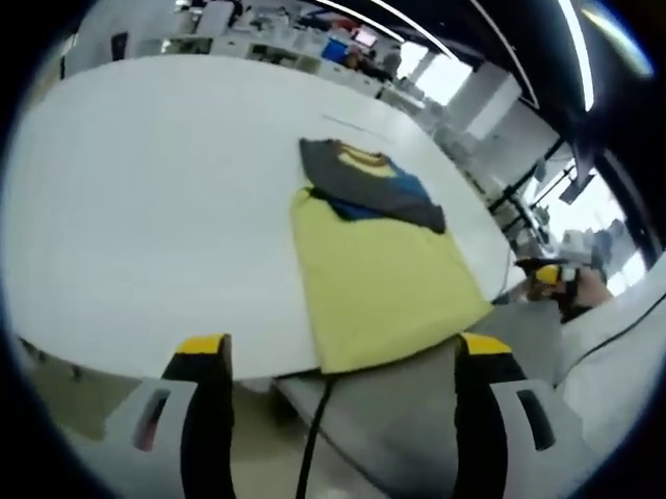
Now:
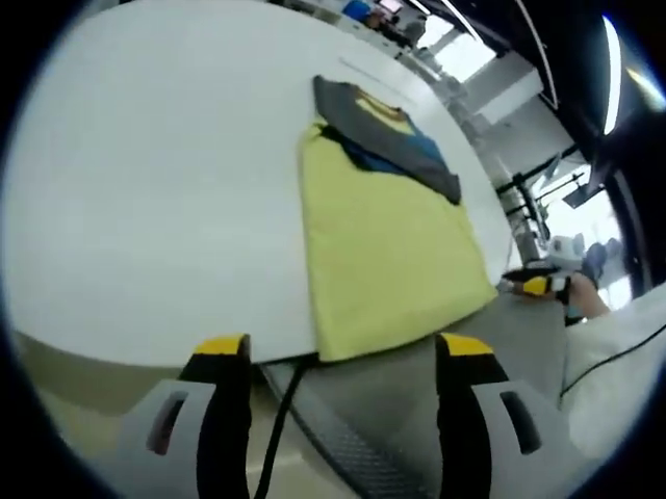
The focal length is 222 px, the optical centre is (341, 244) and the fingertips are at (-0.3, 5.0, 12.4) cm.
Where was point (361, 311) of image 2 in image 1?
[355, 335]
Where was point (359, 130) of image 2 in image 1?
[343, 186]
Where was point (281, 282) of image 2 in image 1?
[286, 317]
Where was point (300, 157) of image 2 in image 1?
[294, 219]
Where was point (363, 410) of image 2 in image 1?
[368, 414]
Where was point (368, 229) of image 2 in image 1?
[357, 270]
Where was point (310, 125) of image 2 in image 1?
[300, 189]
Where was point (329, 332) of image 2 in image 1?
[328, 351]
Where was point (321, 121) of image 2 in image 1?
[308, 184]
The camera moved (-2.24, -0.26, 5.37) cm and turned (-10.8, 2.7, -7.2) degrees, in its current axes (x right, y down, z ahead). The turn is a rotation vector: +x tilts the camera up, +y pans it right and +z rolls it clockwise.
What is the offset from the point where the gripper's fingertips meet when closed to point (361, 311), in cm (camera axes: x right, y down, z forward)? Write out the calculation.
In image 1: (355, 335)
Lens distortion: small
Corrected for the turn = (355, 335) rotated by (10.8, -2.7, 7.2) degrees = (336, 289)
Parallax in x = 336 - 361 = -25 px
Pixels from centre = 336 - 341 = -5 px
Depth = (focal length * move right - pixels from centre * move ahead) / parallax = (222 * (-2.24) - (-5) * 5.37) / (-25) = (-497.28 - (-26.85)) / (-25) = -470.43 / (-25) = 18.8 cm
Right of the camera ~ 1.8 cm
Down from the camera ~ 5.9 cm
Offset = (right, down, depth) - fingertips = (1.8, 5.9, 18.8) - (-0.3, 5.0, 12.4) = (2.1, 0.9, 6.4) cm
Between the fingers? no
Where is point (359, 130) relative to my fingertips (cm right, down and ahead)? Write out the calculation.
In image 1: (343, 186)
Lens distortion: too large to triangulate
Estimated depth ~ 28.0 cm
Right of the camera ~ 2.5 cm
Down from the camera ~ -15.9 cm
Offset = (right, down, depth) - fingertips = (2.5, -15.9, 28.0) - (-0.3, 5.0, 12.4) = (2.8, -20.9, 15.6) cm
Between the fingers? no
